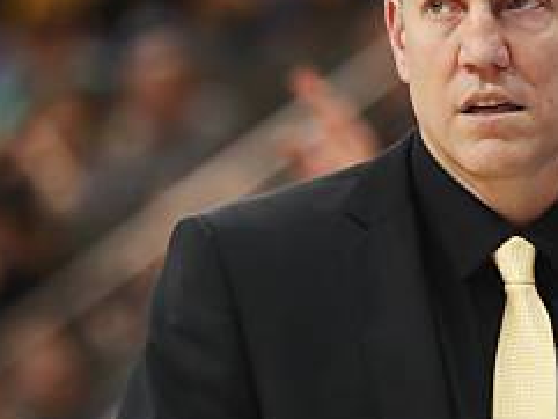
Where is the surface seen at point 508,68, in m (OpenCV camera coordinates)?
(0.24, -0.15, 6.60)

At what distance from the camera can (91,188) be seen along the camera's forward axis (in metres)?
22.1

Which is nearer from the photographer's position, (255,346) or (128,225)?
(255,346)

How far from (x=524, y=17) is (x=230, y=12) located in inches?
687

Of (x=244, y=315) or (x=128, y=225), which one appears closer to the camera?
(x=244, y=315)

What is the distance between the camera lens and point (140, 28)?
25167mm

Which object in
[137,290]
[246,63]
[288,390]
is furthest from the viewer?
[246,63]

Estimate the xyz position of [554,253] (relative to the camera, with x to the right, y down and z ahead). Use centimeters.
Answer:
(30, 5, 686)

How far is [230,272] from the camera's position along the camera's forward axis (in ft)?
22.1

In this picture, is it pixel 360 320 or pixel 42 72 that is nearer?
pixel 360 320

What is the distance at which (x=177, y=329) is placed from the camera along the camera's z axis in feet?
21.8

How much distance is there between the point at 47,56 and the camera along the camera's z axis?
84.9ft

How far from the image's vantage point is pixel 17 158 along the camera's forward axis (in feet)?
75.8

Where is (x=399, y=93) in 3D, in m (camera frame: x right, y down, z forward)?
(0.29, -0.28, 15.29)

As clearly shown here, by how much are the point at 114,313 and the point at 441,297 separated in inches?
502

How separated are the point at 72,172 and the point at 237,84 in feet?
3.09

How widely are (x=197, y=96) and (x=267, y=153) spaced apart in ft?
12.3

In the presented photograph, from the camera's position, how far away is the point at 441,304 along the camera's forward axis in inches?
270

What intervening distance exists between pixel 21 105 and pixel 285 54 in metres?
2.68

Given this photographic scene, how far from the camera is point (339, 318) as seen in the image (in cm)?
677

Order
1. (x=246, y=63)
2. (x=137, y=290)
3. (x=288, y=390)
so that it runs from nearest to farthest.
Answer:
1. (x=288, y=390)
2. (x=137, y=290)
3. (x=246, y=63)

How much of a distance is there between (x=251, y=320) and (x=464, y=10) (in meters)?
0.40

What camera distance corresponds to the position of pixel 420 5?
6.66 metres
